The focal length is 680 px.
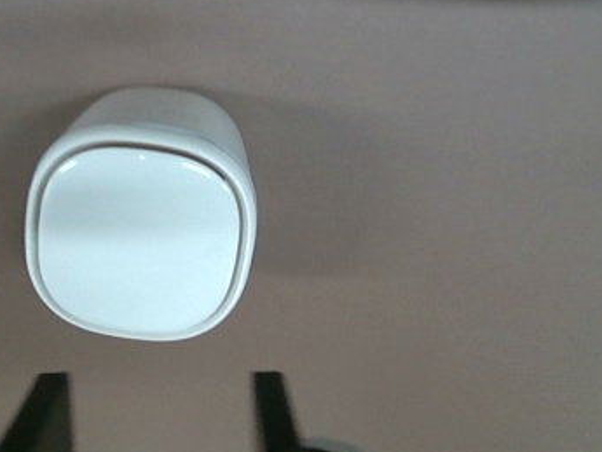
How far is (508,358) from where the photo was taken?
2.011ft

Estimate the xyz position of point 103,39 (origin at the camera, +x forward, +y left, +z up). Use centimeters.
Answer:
(46.0, 14.1, 13.4)

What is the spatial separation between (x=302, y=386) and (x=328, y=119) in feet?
0.796

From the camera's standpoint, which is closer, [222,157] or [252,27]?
[222,157]

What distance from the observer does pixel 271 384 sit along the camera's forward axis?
15.7cm

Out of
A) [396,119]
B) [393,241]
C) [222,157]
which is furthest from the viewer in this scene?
[393,241]

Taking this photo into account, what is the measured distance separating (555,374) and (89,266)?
428mm

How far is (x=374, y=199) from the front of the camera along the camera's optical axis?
0.536 metres

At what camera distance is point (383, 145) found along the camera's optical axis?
517mm

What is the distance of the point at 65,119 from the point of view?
0.482 meters

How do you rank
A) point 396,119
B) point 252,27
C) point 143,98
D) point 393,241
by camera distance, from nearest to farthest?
point 143,98
point 252,27
point 396,119
point 393,241

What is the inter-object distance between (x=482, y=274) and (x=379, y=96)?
17.6 cm

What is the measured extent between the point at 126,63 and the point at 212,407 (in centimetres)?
31.4

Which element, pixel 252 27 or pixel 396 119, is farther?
pixel 396 119

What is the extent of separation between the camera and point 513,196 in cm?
54.7

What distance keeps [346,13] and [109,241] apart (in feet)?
0.765

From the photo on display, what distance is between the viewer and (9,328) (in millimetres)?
555

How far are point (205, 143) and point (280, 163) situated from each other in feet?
0.484

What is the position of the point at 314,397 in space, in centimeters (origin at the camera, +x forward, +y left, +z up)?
(61.3, -1.0, -14.9)

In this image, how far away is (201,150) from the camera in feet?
1.205

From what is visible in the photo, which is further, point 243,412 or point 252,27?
point 243,412

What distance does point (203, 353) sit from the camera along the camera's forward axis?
583 mm

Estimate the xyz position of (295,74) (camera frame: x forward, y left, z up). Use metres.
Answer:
(0.487, 0.004, 0.111)
